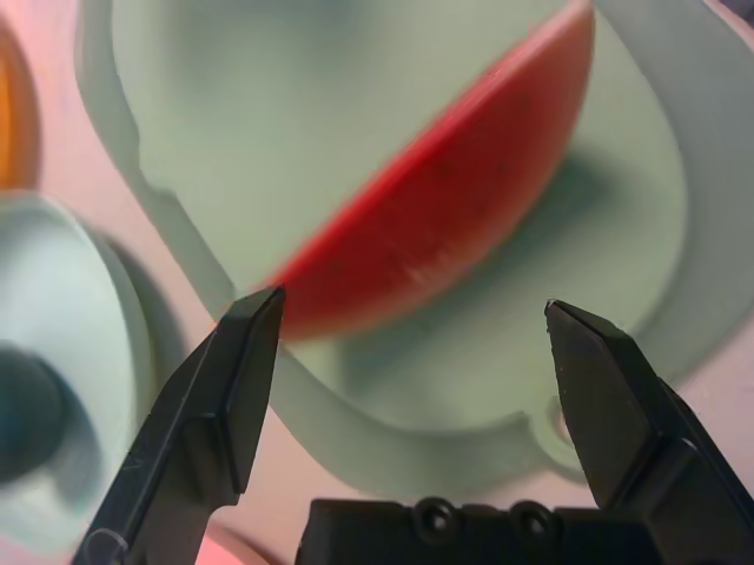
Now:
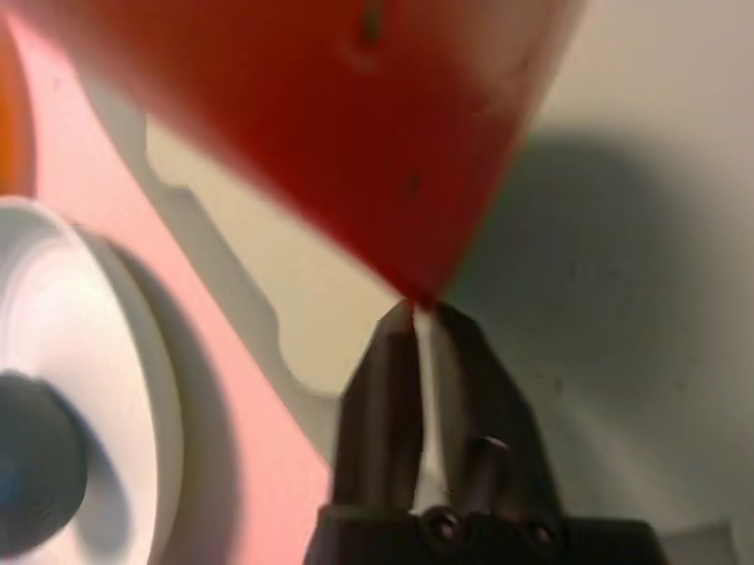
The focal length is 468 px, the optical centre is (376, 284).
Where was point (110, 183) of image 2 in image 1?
[108, 186]
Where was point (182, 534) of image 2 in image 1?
hidden
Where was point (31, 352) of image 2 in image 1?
[26, 325]
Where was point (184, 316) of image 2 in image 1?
[160, 292]
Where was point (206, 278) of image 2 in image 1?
[180, 261]
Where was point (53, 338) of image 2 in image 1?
[48, 312]
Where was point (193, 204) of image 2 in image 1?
[174, 203]
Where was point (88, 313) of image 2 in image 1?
[81, 291]
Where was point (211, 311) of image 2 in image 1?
[182, 287]
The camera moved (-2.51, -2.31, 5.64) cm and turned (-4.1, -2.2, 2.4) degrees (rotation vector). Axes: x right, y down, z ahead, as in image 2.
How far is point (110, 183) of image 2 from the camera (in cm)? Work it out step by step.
Same point in image 1: (108, 186)
Lens distortion: small
Corrected for the turn = (108, 186) rotated by (4.1, 2.2, -2.4) degrees = (123, 164)
Parallax in y = 164 − 183 = -19 px
Pixels from centre = 164 − 284 = -120 px
Depth = (focal length × move down − pixels from centre × move ahead) ÷ parallax = (468 × (-2.31) − (-120) × 5.64) ÷ (-19) = (-1081.08 − (-676.8)) ÷ (-19) = -404.28 ÷ (-19) = 21.3 cm
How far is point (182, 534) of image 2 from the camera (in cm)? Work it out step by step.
Same point in image 1: hidden, so can't triangulate
Depth ≈ 22.5 cm
